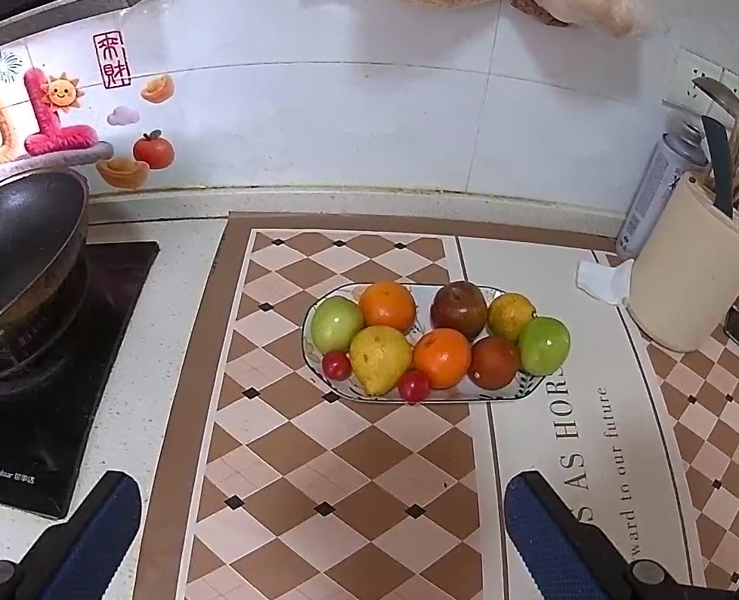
farther object (the spot at column 84, row 32 | the spot at column 551, row 268) = spot at column 551, row 268
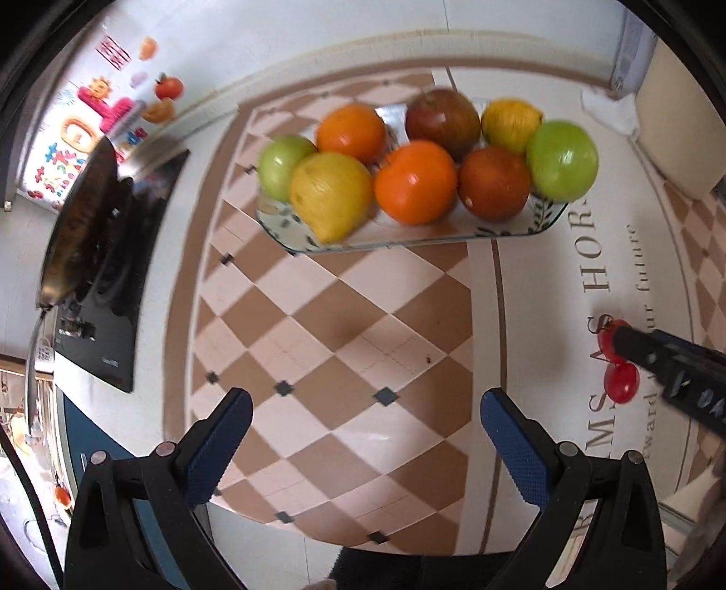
farther object (the spot at column 548, row 255 | the spot at column 145, row 248) = spot at column 145, row 248
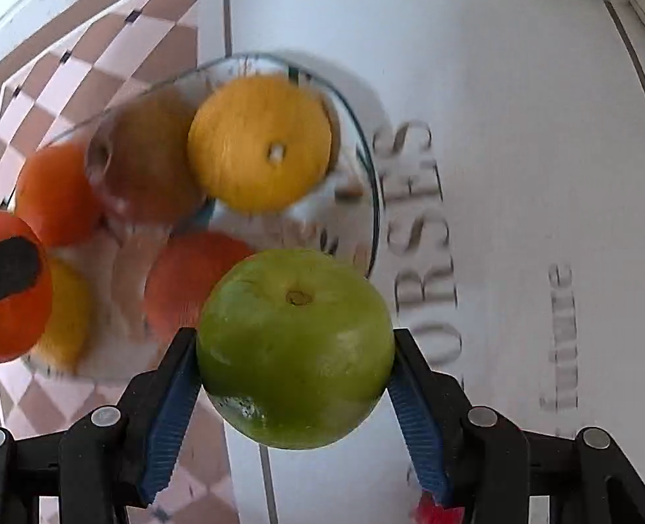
farther object (the spot at column 320, row 96 | the spot at column 305, row 340) = spot at column 320, row 96
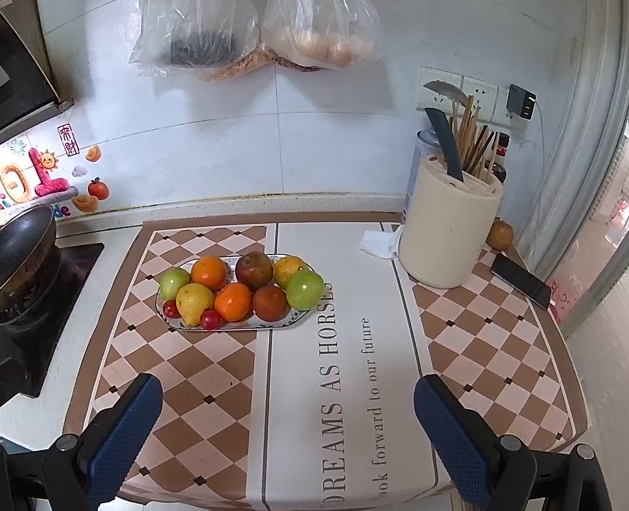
farther object (the spot at column 223, row 196 | the spot at column 469, row 436) = spot at column 223, row 196
